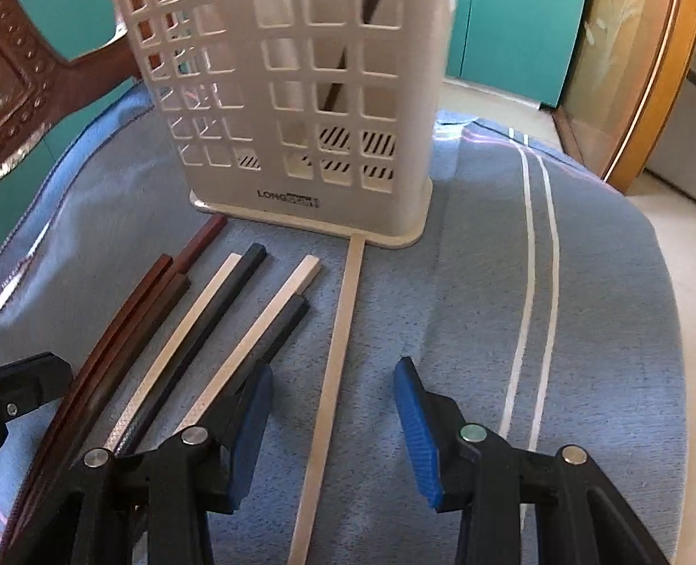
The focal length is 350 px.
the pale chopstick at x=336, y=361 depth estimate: 13.1 cm.
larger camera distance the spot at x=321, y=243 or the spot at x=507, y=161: The spot at x=507, y=161.
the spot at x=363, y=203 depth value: 15.3 cm.
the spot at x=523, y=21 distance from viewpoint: 89.8 cm.
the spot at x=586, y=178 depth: 19.3 cm.
